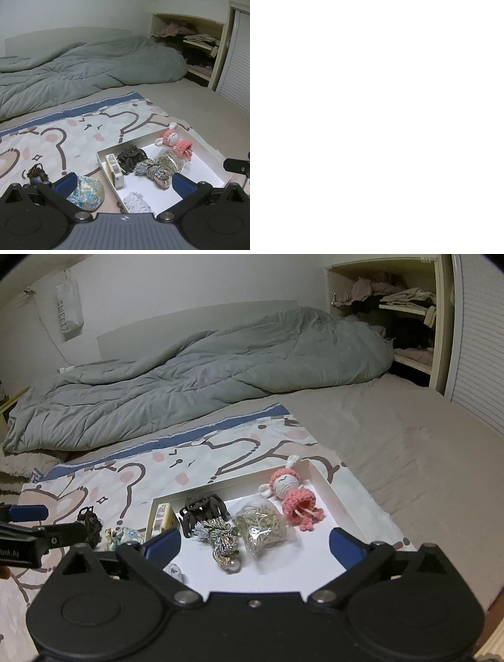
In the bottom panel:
Given the rumpled grey duvet near column 205, row 373 and the beige sheet near column 409, row 449, the farther one from the lens is the rumpled grey duvet.
Measured in 3D, the distance from the white shallow box near column 326, row 494 to the small yellow box near column 162, row 517 is 0.281 meters.
The direct distance between the rumpled grey duvet near column 205, row 373 and the beige sheet near column 409, row 449 works out to 0.720 meters.
Of the two, pixel column 177, row 486 and the pink crochet doll near column 293, row 492, the farther is pixel column 177, row 486.
The small yellow box near column 162, row 517 has a depth from the camera of 0.362 meters.
The camera depth at the white shallow box near column 326, row 494 is 0.393 meters.
The depth of pixel column 303, row 457 is 0.506 meters.
Between pixel column 177, row 486 and pixel column 353, row 353, the distance is 0.887 meters.
